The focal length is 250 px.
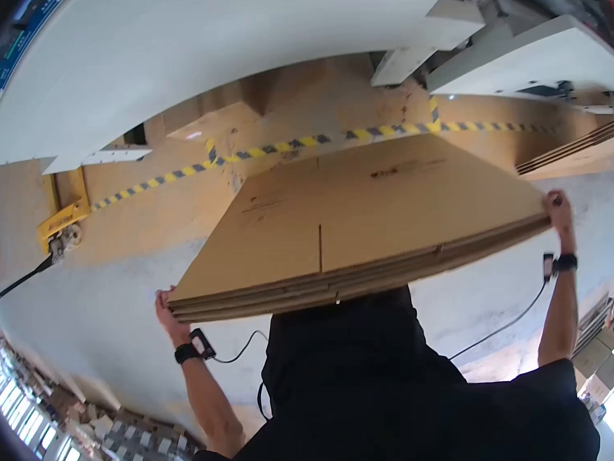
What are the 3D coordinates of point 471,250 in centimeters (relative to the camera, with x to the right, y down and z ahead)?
(31.9, 4.1, 41.2)

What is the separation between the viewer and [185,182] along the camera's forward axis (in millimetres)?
1260

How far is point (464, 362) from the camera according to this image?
1.55 metres

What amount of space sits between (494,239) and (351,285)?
31.0 cm

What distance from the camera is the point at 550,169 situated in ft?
2.69

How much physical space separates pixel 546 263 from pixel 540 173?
92.4 centimetres

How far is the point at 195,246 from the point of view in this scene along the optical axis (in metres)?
1.36

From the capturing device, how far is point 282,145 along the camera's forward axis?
120.6 cm

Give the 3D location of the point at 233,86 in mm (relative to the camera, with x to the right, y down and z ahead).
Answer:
(-290, -539, 803)

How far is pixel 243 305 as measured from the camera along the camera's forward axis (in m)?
0.47

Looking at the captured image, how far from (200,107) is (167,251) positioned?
94.0cm

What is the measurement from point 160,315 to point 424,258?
592 mm

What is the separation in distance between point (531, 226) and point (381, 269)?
36.1cm

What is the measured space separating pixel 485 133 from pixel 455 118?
0.22 meters

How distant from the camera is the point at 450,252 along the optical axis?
41.8 cm

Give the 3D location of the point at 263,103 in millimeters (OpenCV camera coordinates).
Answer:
(-233, -640, 1145)

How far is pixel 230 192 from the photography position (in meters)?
1.28

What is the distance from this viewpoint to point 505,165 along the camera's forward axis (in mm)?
925
